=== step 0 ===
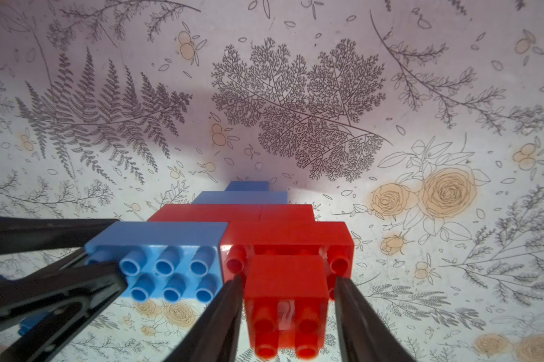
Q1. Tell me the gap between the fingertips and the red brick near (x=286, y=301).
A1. 1.9cm

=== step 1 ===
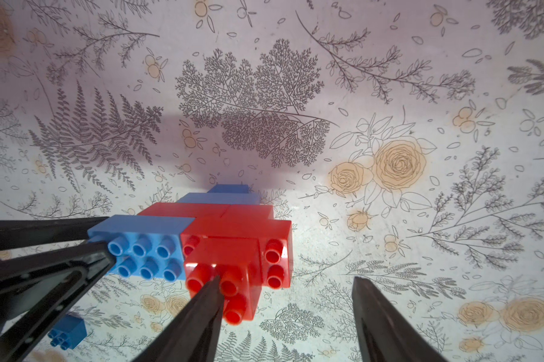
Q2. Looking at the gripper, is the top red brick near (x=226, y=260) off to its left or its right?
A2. Left

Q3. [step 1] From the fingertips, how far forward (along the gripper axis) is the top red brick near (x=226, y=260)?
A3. 0.7cm

